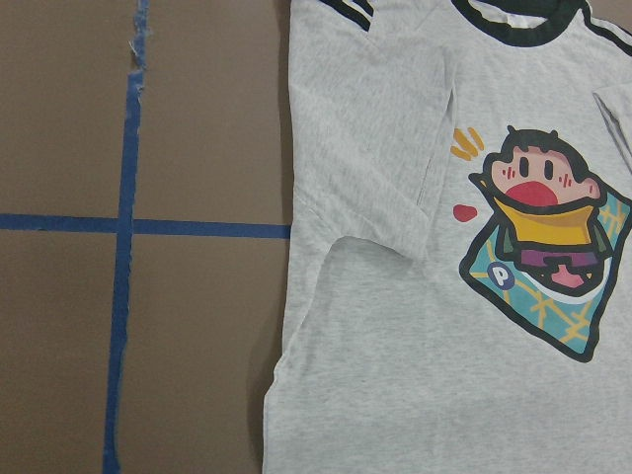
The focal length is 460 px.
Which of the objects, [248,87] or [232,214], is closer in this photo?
[232,214]

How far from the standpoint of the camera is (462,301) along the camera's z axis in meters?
0.359

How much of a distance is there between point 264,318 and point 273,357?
27mm

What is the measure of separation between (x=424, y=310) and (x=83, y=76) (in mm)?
295

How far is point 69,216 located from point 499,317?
320 mm

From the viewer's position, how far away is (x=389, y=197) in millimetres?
360

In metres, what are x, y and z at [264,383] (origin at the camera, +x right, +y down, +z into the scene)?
(-0.034, 0.094, 0.300)

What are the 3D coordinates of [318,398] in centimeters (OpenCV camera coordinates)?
(0.1, 10.6, 30.5)

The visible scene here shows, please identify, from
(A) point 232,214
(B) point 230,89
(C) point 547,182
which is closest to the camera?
(A) point 232,214

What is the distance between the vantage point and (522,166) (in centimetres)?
41.8

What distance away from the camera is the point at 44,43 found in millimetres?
315

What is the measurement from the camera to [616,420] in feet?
1.228

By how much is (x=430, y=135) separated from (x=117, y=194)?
9.96 inches

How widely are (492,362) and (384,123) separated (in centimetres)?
20.9

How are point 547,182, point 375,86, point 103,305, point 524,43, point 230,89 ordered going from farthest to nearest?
point 524,43
point 547,182
point 375,86
point 230,89
point 103,305

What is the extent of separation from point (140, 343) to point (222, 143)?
14.9cm

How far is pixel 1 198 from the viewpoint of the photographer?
282 millimetres

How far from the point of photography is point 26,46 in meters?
0.311

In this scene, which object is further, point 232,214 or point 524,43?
point 524,43

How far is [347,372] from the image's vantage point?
0.317 meters

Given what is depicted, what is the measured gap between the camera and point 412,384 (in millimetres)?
328

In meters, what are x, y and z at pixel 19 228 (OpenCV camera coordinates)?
(-0.182, -0.007, 0.281)

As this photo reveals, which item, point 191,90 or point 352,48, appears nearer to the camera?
point 191,90
